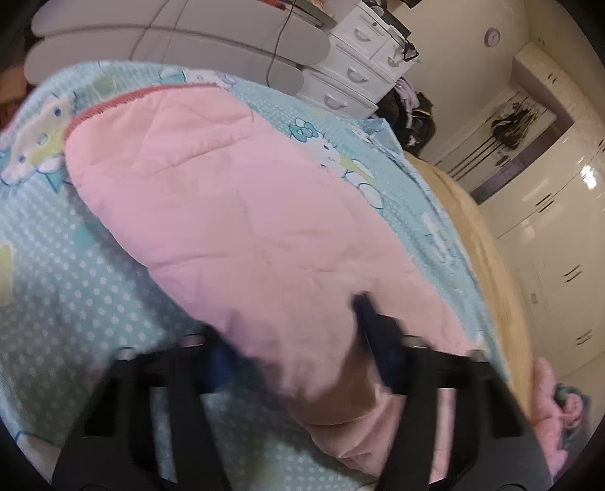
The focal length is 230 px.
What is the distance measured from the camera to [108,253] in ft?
0.268

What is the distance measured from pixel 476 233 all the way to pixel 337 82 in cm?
93.0

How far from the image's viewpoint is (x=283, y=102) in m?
0.276

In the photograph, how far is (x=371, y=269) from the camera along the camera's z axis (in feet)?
0.464

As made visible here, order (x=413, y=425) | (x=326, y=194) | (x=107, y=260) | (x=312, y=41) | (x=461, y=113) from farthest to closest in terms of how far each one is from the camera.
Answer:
(x=461, y=113), (x=312, y=41), (x=326, y=194), (x=107, y=260), (x=413, y=425)

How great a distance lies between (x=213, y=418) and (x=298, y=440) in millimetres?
48

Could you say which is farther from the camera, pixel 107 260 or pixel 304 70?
pixel 304 70

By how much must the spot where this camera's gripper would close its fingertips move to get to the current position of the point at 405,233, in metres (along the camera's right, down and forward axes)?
(0.126, -0.044, 0.135)

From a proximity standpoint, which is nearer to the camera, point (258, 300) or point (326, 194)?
point (258, 300)

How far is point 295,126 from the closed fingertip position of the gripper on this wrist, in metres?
0.209

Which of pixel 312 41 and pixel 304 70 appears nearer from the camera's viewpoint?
pixel 312 41

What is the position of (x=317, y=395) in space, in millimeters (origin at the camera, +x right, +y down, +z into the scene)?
(7, 68, 86)

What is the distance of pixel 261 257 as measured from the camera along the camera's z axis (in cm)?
10.5

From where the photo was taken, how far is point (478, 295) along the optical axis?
0.354 meters

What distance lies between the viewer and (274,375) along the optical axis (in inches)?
3.37

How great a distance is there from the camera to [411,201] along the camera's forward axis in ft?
1.088

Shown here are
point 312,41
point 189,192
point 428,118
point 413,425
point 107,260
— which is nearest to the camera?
point 413,425

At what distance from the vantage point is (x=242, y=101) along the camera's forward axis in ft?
0.737

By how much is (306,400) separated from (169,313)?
7.3 centimetres

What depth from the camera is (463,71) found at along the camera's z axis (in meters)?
1.369

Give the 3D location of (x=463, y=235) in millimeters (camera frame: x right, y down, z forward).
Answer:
(406, -12, 488)

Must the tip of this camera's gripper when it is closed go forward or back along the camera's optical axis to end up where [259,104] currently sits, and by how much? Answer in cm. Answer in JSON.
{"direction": "forward", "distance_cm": 10.7}

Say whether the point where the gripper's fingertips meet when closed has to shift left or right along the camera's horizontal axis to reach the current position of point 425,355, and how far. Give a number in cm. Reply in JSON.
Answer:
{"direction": "right", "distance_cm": 4.4}

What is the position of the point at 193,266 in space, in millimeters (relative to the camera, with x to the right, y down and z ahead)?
(-46, 11, 89)

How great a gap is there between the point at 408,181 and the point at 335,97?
36.30 inches
